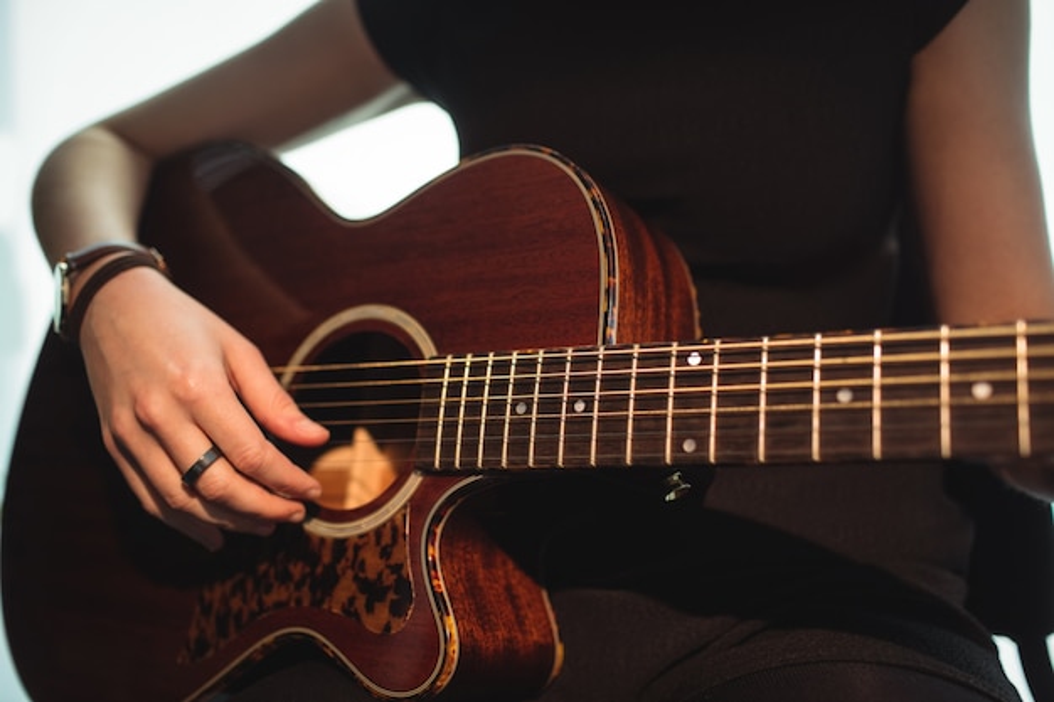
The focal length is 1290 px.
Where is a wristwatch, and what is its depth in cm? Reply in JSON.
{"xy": [85, 261], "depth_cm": 72.2}
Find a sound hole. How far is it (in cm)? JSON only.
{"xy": [359, 416], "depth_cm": 69.6}
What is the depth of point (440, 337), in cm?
63.7
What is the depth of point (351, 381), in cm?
68.8
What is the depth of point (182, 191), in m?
0.808
